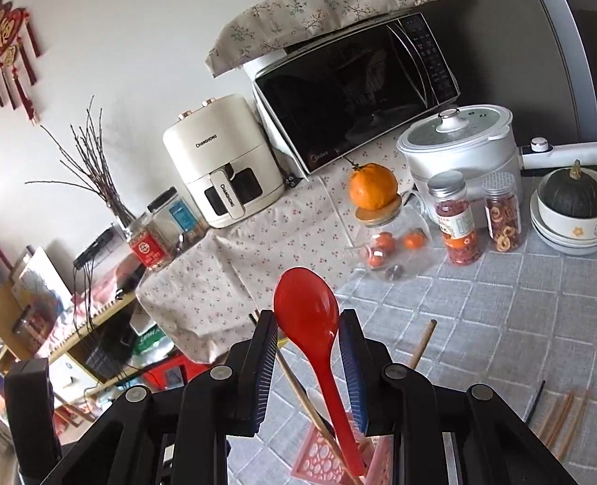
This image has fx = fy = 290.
Note to self: check how much farther the spot at (x=129, y=57) is from the camera than the red spoon at (x=313, y=337). No need to be exact. Answer: 56 cm.
Note to self: check how much farther the spot at (x=377, y=188) is from the camera than the spot at (x=483, y=307). No need to be exact. Answer: 8 cm.
Note to self: check how much farther the spot at (x=149, y=214) is from the camera than the spot at (x=346, y=137). No need to be exact. Answer: 9 cm.
need distance the spot at (x=338, y=140) to the red spoon at (x=313, y=337)
No need to be exact. Answer: 55 cm.
